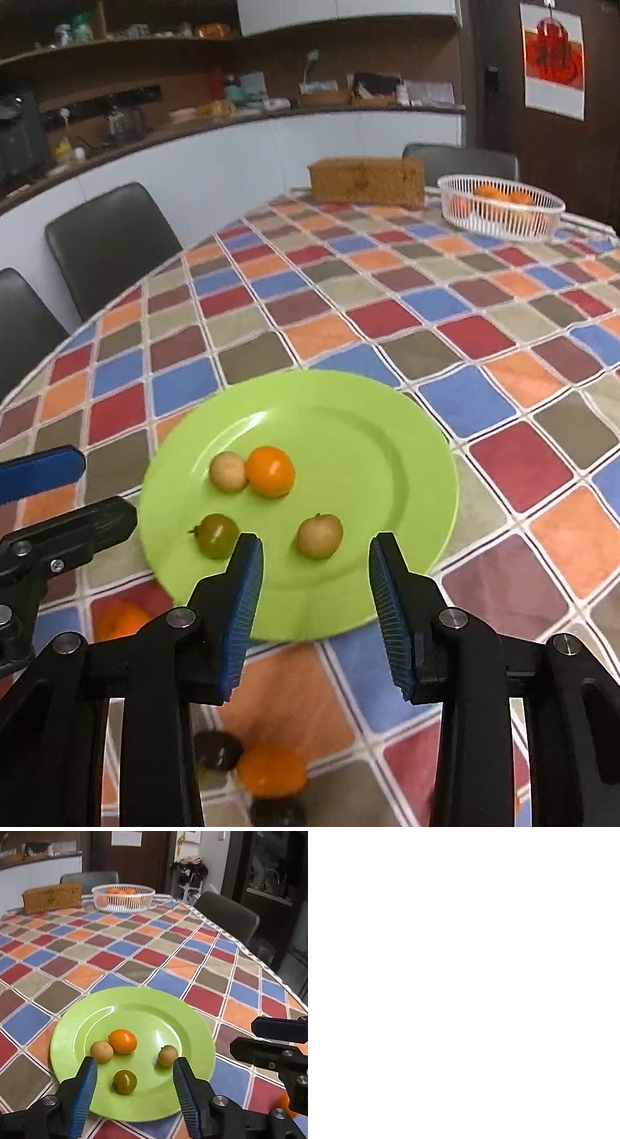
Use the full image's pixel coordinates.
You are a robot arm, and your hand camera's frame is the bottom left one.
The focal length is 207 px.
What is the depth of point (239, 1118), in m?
0.07
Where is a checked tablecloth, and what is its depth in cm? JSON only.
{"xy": [10, 1016], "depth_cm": 31.2}
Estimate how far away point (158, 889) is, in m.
2.14
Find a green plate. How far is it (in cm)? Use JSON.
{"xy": [190, 1030], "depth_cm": 29.4}
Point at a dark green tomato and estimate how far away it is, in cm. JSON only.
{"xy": [124, 1082], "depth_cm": 21.8}
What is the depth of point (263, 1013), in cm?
35.7
